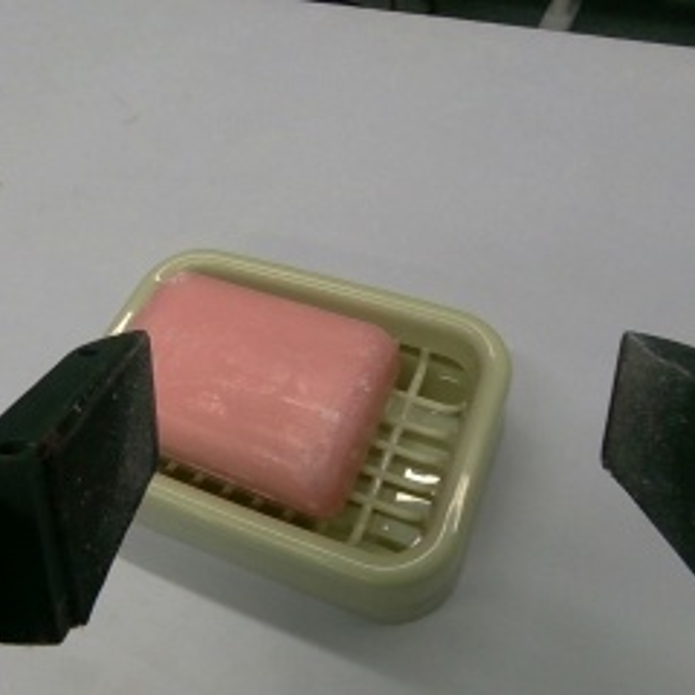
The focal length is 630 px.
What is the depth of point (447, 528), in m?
0.152
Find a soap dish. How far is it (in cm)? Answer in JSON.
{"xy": [369, 557], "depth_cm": 15.1}
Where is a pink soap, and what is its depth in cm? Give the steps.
Position in the image: (276, 369)
Edge pixels: (215, 475), (282, 300)
Apparent size = sqrt((282 - 215)**2 + (475 - 300)**2) = 187 px
Real size ~ 5.2 cm
Distance = focal length * real size / apparent size = 630 * 5.2 / 187 = 17.5 cm
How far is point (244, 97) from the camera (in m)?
0.313
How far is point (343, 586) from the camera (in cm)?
15.6
